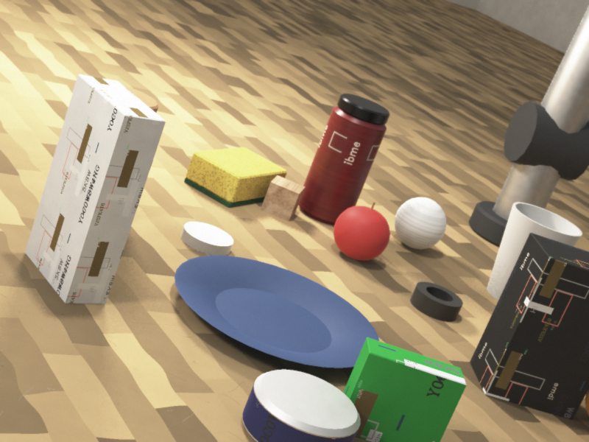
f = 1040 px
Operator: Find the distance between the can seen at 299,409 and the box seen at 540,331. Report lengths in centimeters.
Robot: 30.8 cm.
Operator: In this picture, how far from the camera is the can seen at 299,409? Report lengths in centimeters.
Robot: 75.9 cm.
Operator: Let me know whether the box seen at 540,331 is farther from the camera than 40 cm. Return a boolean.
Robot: True
